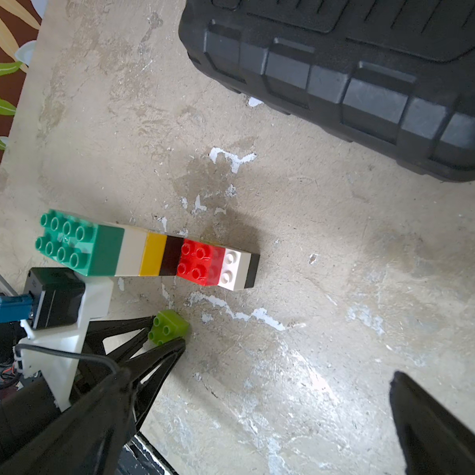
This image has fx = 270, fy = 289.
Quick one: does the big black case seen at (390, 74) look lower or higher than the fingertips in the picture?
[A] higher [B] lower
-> [A]
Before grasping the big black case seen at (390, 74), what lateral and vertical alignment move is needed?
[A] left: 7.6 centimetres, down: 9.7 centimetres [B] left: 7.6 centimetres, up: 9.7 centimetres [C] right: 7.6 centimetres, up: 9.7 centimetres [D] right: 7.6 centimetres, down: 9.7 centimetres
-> [C]
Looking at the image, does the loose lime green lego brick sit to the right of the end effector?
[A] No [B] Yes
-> [A]
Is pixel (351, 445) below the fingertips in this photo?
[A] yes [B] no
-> [A]
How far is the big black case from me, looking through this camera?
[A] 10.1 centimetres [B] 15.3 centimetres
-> [B]
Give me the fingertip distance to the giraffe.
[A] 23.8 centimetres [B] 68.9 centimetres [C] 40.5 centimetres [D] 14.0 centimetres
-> [D]
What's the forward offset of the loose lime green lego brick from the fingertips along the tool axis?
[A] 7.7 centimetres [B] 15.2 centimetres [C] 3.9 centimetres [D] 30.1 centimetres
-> [B]
